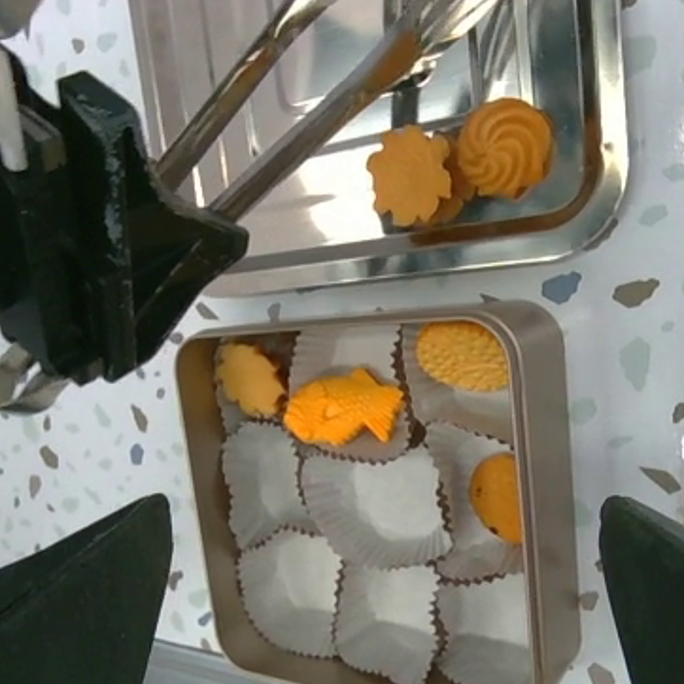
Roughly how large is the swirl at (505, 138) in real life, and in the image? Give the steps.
Physical size ≈ 3.9 cm
Edge pixels: (505, 99), (505, 195)
Apparent size = 195 - 99 = 96 px
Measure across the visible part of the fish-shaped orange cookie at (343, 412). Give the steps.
Physical size ≈ 3.2 cm
Edge pixels: (341, 376), (346, 440)
Apparent size = √((346 - 341)² + (440 - 376)²) = 64 px
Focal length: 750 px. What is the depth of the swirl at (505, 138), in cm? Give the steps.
Depth = focal length × physical size / apparent size = 750 × 3.9 / 96 = 30.5 cm
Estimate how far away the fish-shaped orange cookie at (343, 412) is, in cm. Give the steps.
Depth = focal length × physical size / apparent size = 750 × 3.2 / 64 = 37.5 cm
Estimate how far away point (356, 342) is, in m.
0.38
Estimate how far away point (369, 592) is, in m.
0.41
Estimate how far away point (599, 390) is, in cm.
32.7
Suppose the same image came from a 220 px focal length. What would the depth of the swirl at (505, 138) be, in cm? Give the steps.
Depth = focal length × physical size / apparent size = 220 × 3.9 / 96 = 8.9 cm
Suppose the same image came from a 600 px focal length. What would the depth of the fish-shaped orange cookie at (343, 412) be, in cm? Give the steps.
Depth = focal length × physical size / apparent size = 600 × 3.2 / 64 = 30.0 cm
